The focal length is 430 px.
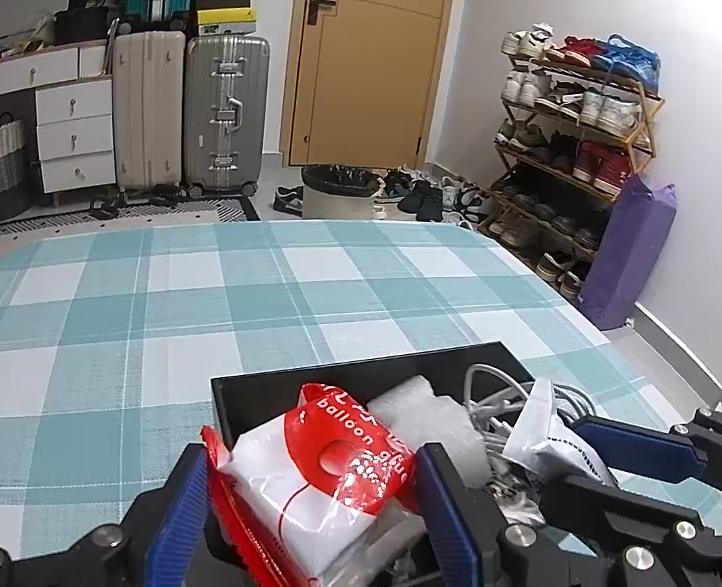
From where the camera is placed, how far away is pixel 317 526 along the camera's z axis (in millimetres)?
92

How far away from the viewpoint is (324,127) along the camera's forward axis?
2325 millimetres

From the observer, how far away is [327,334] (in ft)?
1.168

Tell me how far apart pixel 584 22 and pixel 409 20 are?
1061mm

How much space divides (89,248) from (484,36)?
93.47 inches

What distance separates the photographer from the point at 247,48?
1.495 m

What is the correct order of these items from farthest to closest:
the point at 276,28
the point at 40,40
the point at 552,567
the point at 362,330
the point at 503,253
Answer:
1. the point at 276,28
2. the point at 40,40
3. the point at 503,253
4. the point at 362,330
5. the point at 552,567

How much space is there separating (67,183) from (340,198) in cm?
123.0

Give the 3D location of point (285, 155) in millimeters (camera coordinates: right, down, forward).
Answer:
(-413, -794, 2325)

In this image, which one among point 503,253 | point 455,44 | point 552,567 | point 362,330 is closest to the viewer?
point 552,567

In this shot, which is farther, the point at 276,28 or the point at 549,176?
the point at 276,28

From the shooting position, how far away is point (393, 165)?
103.17 inches

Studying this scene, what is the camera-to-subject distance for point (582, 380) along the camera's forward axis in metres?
0.365

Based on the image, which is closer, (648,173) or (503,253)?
(503,253)

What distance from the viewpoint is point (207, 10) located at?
4.699 ft

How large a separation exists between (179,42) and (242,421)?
1.730 meters

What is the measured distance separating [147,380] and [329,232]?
1.059ft

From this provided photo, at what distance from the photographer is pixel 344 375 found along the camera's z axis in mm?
215

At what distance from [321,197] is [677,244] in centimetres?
125.7

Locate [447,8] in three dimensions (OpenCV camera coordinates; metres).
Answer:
(0.554, -1.713, 2.120)

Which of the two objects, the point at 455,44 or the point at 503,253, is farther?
the point at 455,44

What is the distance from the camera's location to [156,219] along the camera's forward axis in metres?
1.533

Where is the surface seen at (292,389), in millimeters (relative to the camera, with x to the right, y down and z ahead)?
(-34, 47, 207)
